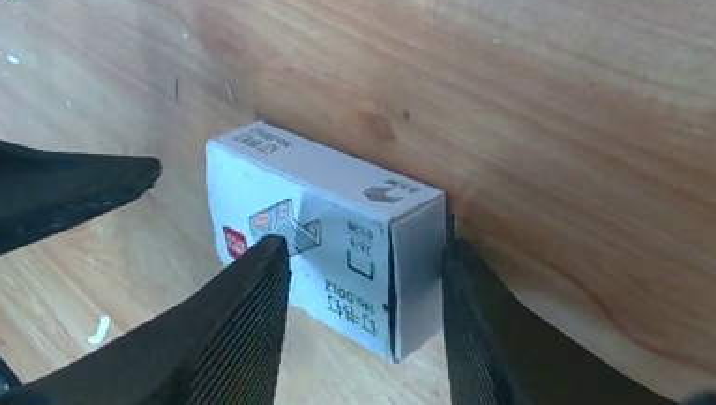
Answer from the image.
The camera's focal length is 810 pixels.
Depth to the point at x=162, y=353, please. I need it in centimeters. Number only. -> 9.2
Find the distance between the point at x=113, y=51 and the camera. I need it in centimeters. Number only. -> 22.1
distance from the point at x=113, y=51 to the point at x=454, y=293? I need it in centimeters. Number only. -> 14.0
